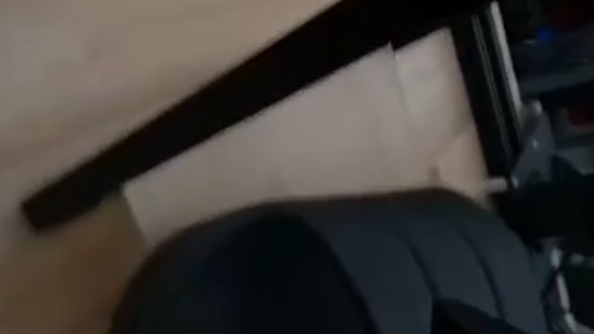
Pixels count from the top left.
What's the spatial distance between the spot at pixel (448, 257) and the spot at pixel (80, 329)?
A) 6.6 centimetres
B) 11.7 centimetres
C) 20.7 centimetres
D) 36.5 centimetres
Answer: B) 11.7 centimetres
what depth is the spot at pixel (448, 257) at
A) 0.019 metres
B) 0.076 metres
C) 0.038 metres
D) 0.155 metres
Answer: D) 0.155 metres
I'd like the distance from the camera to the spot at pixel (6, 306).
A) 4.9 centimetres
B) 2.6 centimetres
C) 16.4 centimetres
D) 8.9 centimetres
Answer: C) 16.4 centimetres
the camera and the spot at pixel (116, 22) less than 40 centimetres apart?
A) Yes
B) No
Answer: A) Yes
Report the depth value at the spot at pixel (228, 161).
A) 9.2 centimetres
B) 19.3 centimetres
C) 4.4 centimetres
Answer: B) 19.3 centimetres
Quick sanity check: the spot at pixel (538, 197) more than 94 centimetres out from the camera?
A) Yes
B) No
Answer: B) No
